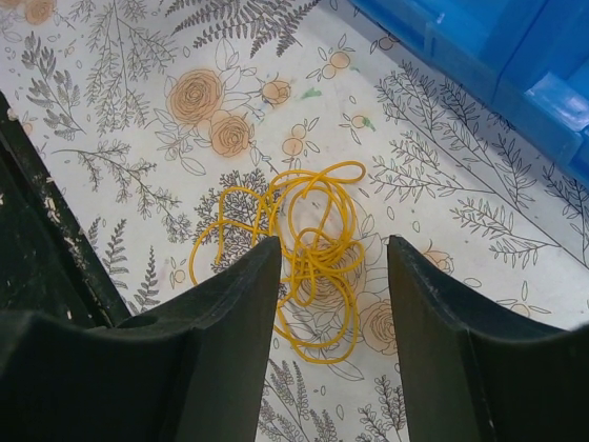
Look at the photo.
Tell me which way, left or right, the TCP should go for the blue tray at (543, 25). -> Right
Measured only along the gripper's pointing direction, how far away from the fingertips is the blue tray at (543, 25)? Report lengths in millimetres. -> Around 63 millimetres
